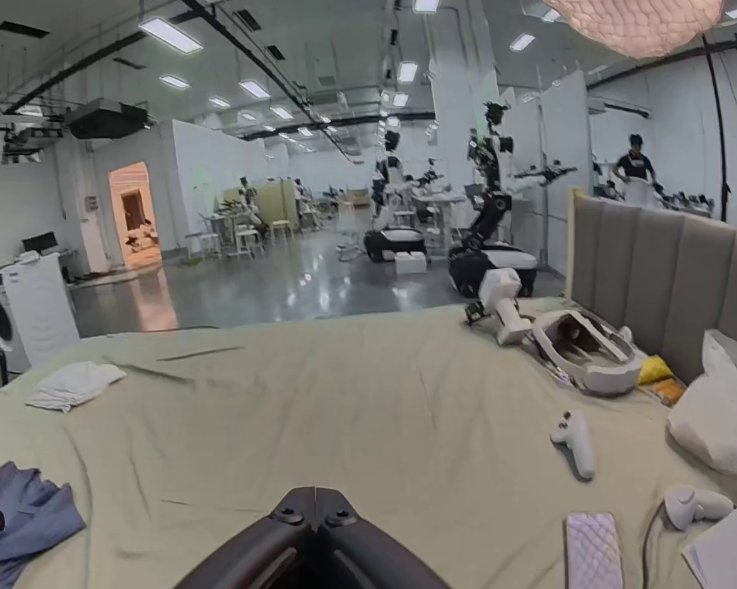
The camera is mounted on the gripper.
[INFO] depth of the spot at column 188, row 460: 50 cm
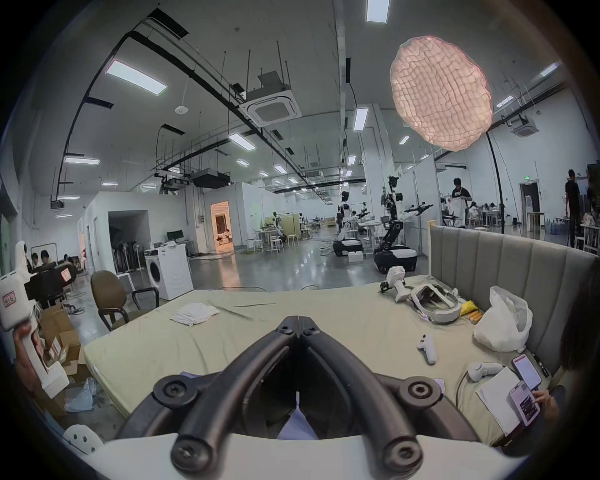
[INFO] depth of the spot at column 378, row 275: 261 cm
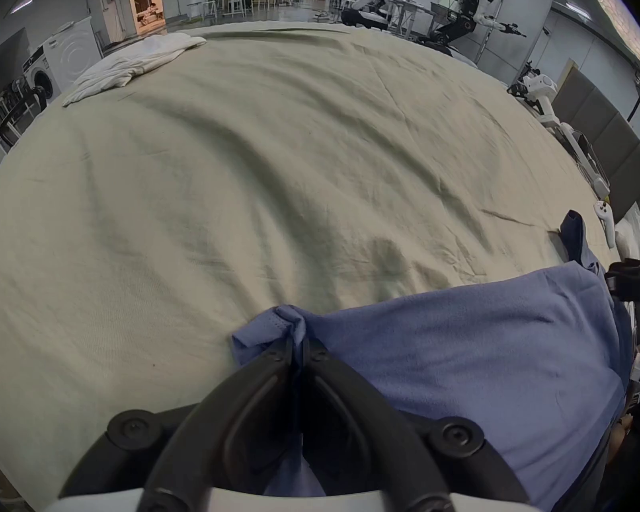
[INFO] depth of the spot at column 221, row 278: 10 cm
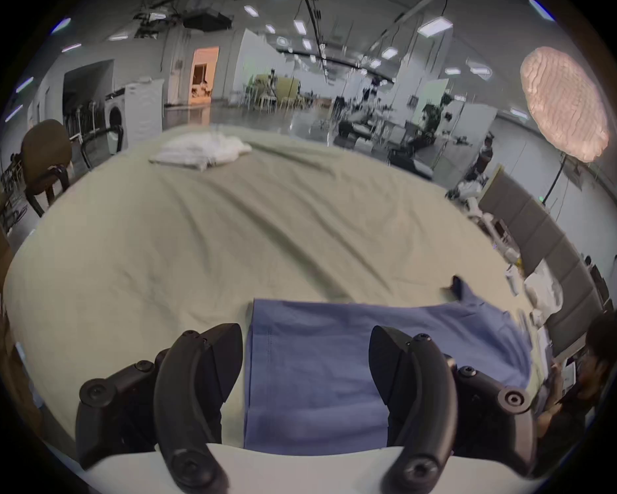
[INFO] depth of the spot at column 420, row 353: 6 cm
